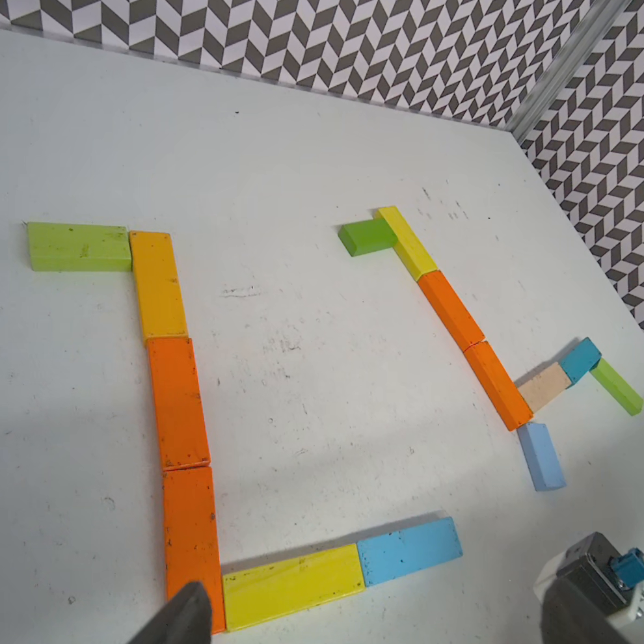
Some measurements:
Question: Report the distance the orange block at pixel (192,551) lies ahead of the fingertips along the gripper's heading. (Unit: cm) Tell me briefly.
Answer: About 11.3 cm along the axis.

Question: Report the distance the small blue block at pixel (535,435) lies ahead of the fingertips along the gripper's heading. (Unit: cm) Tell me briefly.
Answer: About 28.7 cm along the axis.

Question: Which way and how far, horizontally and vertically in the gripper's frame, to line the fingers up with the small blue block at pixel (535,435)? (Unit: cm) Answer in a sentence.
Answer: Move the gripper 18.0 cm right and 18.6 cm down.

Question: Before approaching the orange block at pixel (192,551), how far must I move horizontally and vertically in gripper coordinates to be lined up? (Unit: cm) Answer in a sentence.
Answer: To center the orange block at pixel (192,551) on the tool axis, the gripper moves 9.5 cm left and 13.0 cm down.

